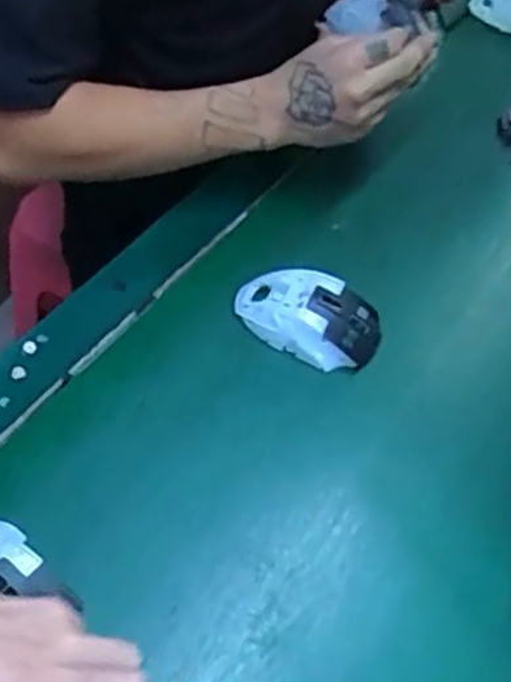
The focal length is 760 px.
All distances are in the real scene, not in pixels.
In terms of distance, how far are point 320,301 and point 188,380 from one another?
0.392 ft

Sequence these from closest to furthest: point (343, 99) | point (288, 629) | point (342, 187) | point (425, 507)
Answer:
point (288, 629), point (425, 507), point (343, 99), point (342, 187)

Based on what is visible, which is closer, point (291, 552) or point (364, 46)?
point (291, 552)

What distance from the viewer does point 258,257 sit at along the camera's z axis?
0.667 metres

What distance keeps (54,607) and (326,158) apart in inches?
19.30

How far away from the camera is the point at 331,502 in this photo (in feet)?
1.766

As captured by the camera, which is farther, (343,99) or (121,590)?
(343,99)

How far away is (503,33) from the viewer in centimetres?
89.8

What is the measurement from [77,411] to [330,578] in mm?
218

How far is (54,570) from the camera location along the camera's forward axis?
0.490 metres

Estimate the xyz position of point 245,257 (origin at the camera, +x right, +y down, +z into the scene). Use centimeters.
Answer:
(-0.9, -7.3, 66.3)

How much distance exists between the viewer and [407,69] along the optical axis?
599mm

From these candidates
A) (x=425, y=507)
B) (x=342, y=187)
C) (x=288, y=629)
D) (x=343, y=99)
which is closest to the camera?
(x=288, y=629)

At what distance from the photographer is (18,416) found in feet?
1.822

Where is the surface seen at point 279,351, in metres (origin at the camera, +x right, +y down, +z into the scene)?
(0.019, 0.008, 0.605)

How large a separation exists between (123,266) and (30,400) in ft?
0.475

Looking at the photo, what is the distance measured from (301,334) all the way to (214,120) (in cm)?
18.8

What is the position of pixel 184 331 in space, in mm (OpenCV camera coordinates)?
(-58, -7, 613)

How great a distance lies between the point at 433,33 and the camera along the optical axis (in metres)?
0.610

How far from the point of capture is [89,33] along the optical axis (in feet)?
1.890

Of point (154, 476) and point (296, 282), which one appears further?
point (296, 282)

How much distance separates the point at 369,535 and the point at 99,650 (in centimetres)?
21.4

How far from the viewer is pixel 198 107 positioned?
0.607 meters
